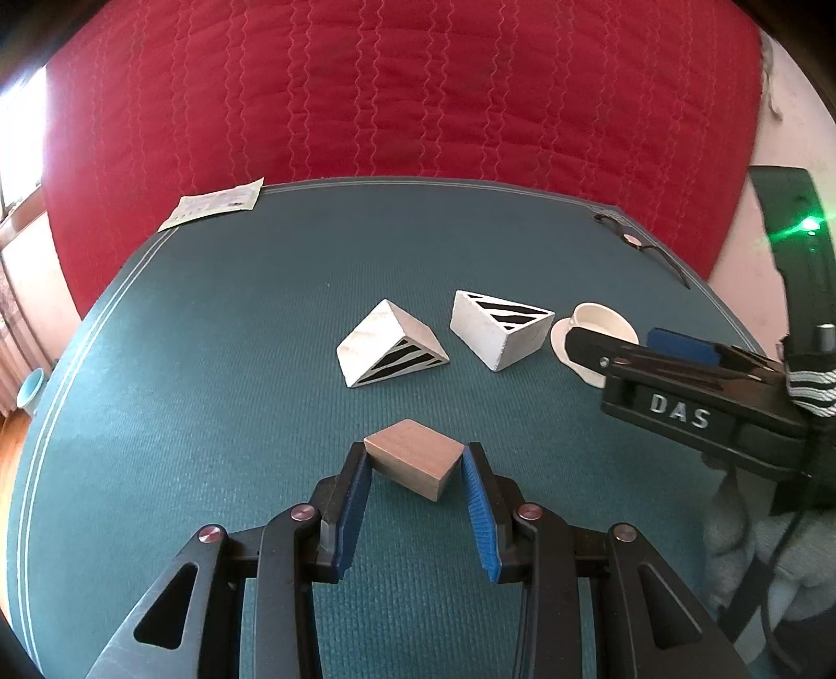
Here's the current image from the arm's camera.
(1) Which way, left or right, should the paper slip be pushed, as seen from the camera, to bring it to the middle of the picture? Return JSON.
Solution: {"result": "right"}
(2) If both were identical tools, which would look larger to this wrist camera, the plain wooden block at (416, 456) or the paper slip? Return JSON.
Solution: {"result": "the plain wooden block"}
(3) If a radar at the camera scanned the scene, which of the paper slip or the plain wooden block at (416, 456) would give the shorter echo delay? Return JSON.
Solution: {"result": "the plain wooden block"}
(4) Suppose I mirror this picture across its vertical axis. Would the paper slip then appear on the right or left? Return JSON.
Solution: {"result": "right"}
